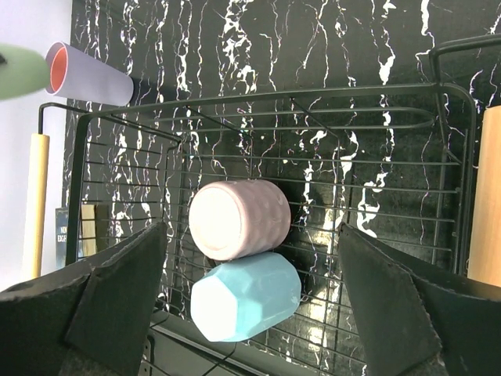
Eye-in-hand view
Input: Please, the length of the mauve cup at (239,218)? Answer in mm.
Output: 115 mm
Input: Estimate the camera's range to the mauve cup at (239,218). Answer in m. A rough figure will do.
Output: 0.30 m
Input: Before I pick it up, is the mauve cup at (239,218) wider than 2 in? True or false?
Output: True
